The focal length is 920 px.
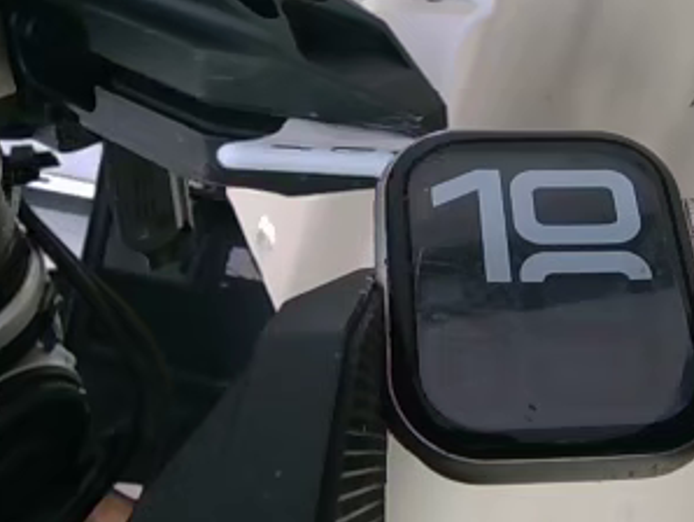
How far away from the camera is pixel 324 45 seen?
11.6cm

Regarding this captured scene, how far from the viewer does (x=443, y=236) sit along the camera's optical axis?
9.8cm

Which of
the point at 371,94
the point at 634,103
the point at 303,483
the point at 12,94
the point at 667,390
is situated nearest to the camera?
the point at 303,483

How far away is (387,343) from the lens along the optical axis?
9.4 centimetres

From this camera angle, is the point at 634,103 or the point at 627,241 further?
the point at 634,103

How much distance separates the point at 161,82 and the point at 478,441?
2.48 inches

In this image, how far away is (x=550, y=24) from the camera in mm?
261

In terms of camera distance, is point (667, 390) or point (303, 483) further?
point (667, 390)

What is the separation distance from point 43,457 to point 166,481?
0.279 metres

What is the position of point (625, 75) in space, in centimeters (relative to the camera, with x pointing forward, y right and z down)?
(21.8, 6.8, -4.5)

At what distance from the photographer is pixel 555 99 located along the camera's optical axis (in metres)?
0.250

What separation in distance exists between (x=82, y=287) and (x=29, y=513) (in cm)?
8.1

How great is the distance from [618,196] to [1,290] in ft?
0.775

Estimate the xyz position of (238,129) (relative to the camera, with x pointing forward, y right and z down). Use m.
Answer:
(0.115, -0.013, -0.016)

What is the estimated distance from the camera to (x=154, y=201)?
185 mm

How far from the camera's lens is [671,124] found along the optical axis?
195 mm

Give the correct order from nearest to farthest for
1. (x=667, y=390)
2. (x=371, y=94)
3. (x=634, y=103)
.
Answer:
(x=667, y=390) < (x=371, y=94) < (x=634, y=103)

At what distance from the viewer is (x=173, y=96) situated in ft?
0.396

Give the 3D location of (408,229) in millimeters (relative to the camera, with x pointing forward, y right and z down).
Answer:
(99, 7, -3)

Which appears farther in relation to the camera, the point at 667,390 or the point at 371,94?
the point at 371,94

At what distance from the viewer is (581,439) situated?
0.287 ft

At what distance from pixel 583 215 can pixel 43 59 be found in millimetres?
83

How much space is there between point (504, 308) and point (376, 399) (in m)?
0.016
